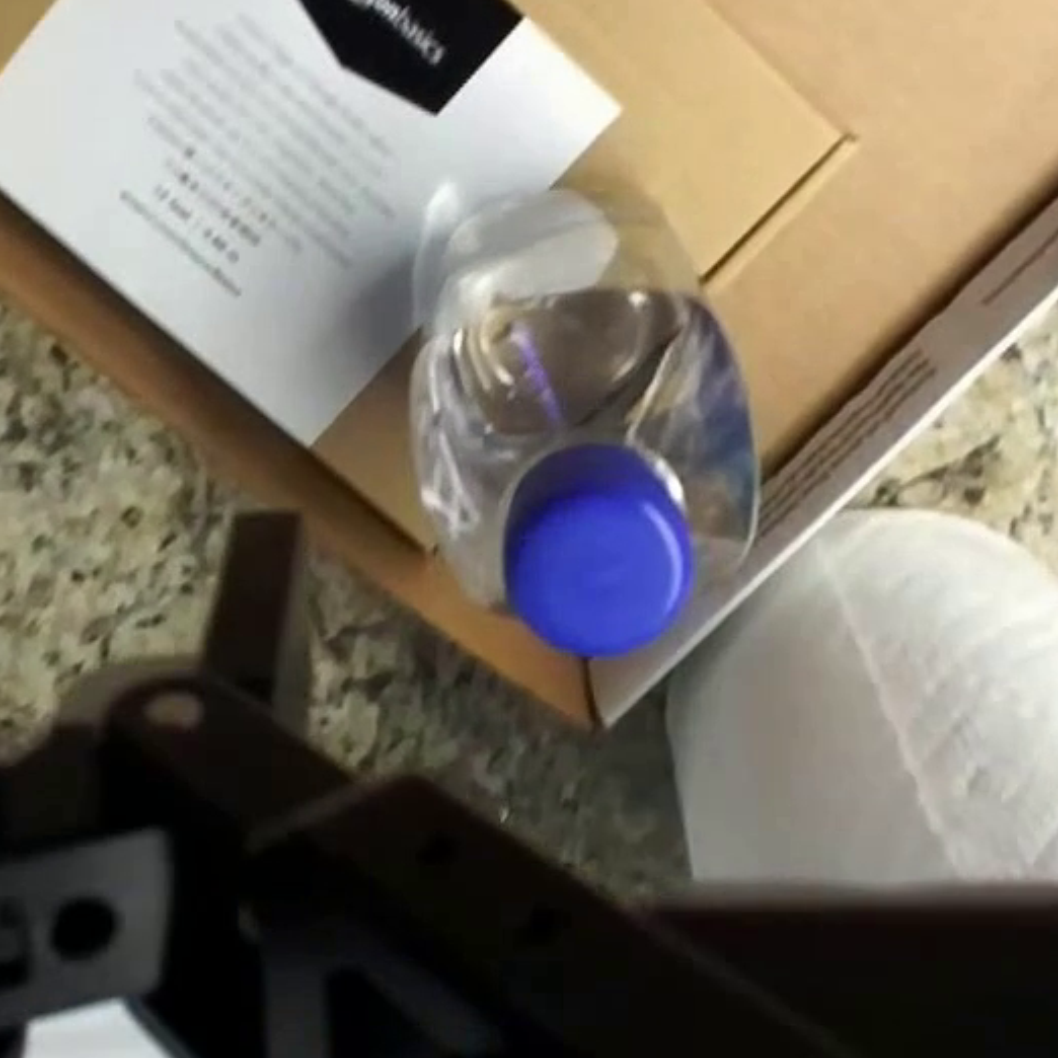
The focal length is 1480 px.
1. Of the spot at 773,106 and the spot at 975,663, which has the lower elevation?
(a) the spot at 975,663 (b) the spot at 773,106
(b)
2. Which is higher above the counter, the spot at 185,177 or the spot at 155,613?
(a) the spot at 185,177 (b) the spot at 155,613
(a)
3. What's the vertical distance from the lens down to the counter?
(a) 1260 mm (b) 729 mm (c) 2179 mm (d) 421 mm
(d)
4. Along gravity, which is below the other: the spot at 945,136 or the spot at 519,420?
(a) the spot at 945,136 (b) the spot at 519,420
(a)
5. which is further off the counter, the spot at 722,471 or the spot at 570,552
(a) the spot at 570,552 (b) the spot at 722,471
(a)
